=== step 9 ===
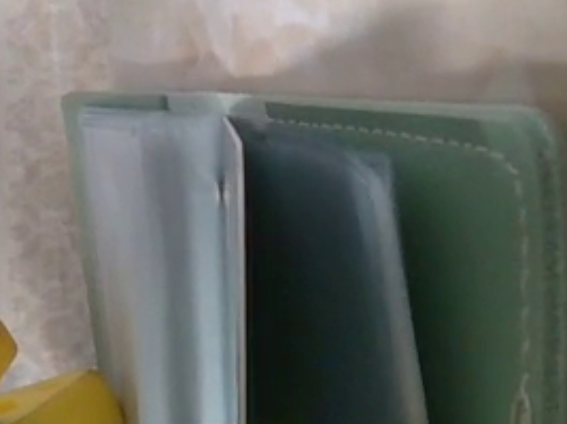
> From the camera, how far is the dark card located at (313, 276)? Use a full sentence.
The camera is separated from the dark card located at (313, 276) by 11.1 cm.
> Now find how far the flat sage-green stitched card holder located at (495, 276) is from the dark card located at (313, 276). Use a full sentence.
The real-world distance between the dark card located at (313, 276) and the flat sage-green stitched card holder located at (495, 276) is approximately 3.4 cm.
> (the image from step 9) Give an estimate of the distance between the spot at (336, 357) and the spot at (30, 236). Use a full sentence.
The actual distance between the spot at (336, 357) and the spot at (30, 236) is close to 25.1 cm.
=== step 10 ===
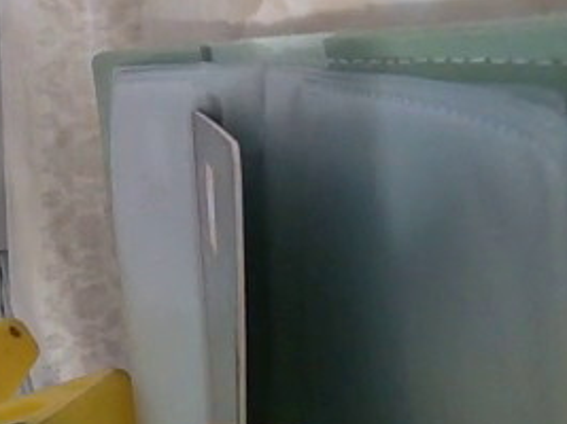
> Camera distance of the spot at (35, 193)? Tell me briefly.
The depth at the spot at (35, 193) is 37.8 cm.
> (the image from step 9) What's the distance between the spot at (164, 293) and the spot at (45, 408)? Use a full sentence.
Going straight from the spot at (164, 293) to the spot at (45, 408) covers 3.9 cm.
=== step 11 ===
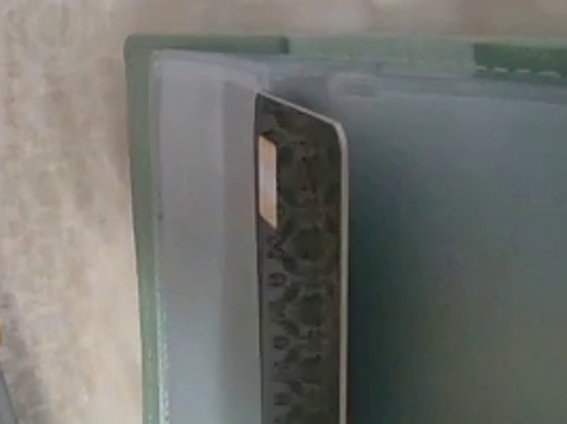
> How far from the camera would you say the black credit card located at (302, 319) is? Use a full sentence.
From the lens, the black credit card located at (302, 319) is about 10.2 cm away.
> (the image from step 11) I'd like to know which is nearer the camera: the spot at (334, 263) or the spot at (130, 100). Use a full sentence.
Weighing the spot at (334, 263) against the spot at (130, 100) for camera distance, the nearer is the spot at (334, 263).
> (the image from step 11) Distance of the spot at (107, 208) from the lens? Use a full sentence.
The camera sees the spot at (107, 208) at a depth of 23.4 cm.
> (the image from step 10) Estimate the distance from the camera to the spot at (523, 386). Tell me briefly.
The depth at the spot at (523, 386) is 7.5 cm.
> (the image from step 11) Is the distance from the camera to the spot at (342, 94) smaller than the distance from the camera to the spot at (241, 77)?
yes
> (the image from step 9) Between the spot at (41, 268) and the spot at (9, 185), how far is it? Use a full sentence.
The spot at (9, 185) and the spot at (41, 268) are 7.4 cm apart.
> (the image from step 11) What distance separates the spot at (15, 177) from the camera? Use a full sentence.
In camera coordinates, the spot at (15, 177) has a depth of 35.0 cm.
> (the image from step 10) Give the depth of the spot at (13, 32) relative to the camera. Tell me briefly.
The depth of the spot at (13, 32) is 40.2 cm.
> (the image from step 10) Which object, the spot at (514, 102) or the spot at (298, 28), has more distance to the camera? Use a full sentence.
Given the spot at (514, 102) and the spot at (298, 28), the farther one from the lens is the spot at (298, 28).
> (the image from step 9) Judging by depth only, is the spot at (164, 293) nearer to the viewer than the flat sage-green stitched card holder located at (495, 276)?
no
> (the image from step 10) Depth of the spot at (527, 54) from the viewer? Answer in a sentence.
The distance between the camera and the spot at (527, 54) comes out to 7.2 cm.
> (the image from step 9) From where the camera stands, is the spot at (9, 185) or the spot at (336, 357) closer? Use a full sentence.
Depth-wise, of the spot at (9, 185) and the spot at (336, 357), the nearer is the spot at (336, 357).
